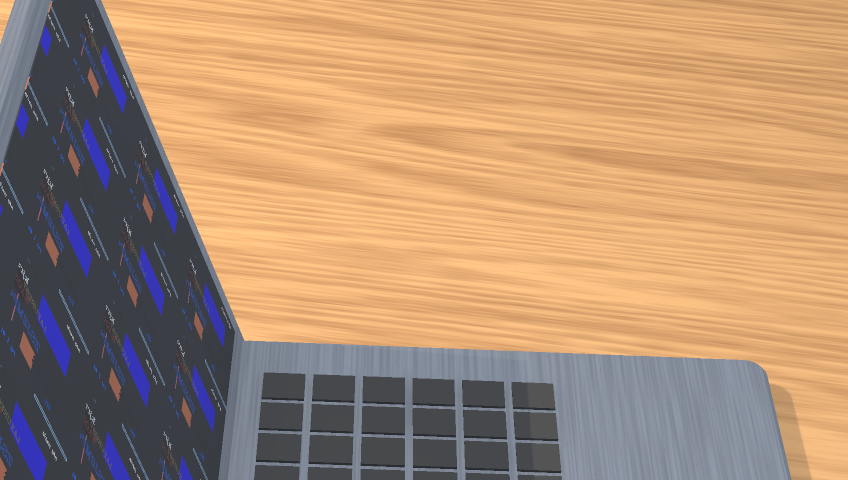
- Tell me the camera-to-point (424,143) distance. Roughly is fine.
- 104 cm
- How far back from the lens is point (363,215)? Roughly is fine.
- 98 cm
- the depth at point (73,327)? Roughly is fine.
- 67 cm
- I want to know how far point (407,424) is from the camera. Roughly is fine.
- 83 cm
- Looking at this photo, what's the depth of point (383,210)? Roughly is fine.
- 98 cm
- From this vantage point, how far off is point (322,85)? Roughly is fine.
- 108 cm
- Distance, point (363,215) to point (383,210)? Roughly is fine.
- 1 cm
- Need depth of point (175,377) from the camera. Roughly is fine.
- 77 cm
